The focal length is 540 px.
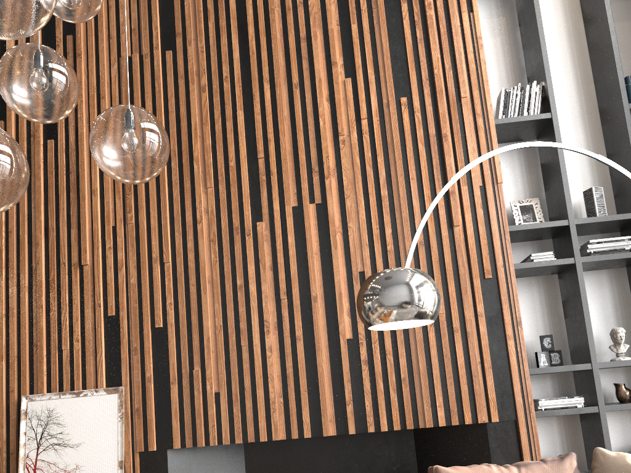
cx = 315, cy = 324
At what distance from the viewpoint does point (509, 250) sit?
366 cm

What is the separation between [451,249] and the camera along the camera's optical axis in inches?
146

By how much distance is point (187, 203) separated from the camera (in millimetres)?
3866

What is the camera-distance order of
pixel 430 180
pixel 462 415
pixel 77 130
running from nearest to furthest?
1. pixel 462 415
2. pixel 430 180
3. pixel 77 130

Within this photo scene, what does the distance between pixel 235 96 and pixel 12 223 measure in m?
1.88

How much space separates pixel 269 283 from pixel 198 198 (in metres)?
0.81

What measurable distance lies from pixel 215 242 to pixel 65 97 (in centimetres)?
210

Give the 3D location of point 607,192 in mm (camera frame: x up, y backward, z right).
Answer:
(1019, -4169, 2255)

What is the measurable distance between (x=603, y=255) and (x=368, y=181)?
1.72 m

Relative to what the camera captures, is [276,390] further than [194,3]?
No

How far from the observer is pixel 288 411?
3631mm

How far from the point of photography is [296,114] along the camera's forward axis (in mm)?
3885

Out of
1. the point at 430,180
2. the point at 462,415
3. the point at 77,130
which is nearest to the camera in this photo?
the point at 462,415

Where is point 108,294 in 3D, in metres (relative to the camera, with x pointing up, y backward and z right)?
(0.21, -3.82, -1.47)

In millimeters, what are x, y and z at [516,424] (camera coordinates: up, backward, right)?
(-654, -3531, 1313)

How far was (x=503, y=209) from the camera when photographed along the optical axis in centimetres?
370

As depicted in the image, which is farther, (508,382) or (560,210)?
(560,210)

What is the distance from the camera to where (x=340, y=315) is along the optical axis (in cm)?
365

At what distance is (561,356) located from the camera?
384 cm

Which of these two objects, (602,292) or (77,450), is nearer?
(77,450)

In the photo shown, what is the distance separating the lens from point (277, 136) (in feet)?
12.8

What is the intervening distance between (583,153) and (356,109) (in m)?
1.80

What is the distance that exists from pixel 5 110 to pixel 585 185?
4.48 m
